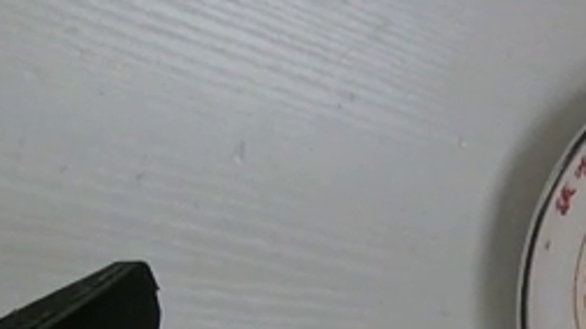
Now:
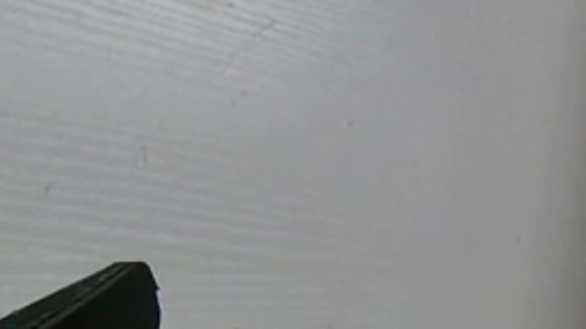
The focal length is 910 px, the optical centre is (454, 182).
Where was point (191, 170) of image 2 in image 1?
[290, 172]
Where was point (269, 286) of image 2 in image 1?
[364, 306]
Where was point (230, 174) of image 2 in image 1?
[331, 181]
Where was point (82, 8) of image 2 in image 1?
out of view
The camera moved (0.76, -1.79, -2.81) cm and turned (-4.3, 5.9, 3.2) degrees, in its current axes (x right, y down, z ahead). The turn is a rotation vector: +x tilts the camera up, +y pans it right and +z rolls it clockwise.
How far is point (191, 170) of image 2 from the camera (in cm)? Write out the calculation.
Same point in image 1: (290, 172)
Lens distortion: small
With the camera's turn undone = (290, 172) rotated by (4.3, -5.9, -3.2) degrees = (188, 115)
Shift in y = 115 − 170 = -55 px
Pixels from centre = 115 − 182 = -67 px
Depth = (focal length × move down − pixels from centre × move ahead) ÷ shift = (910 × (-1.79) − (-67) × (-2.81)) ÷ (-55) = (-1628.9 − 188.27) ÷ (-55) = -1817.17 ÷ (-55) = 33.0 cm
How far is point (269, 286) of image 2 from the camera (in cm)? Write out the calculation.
Same point in image 1: (364, 306)
Lens distortion: small
With the camera's turn undone = (364, 306) rotated by (4.3, -5.9, -3.2) degrees = (274, 246)
Shift in y = 246 − 286 = -40 px
Pixels from centre = 246 − 182 = 64 px
Depth = (focal length × move down − pixels from centre × move ahead) ÷ shift = (910 × (-1.79) − 64 × (-2.81)) ÷ (-40) = (-1628.9 − (-179.84)) ÷ (-40) = -1449.06 ÷ (-40) = 36.2 cm
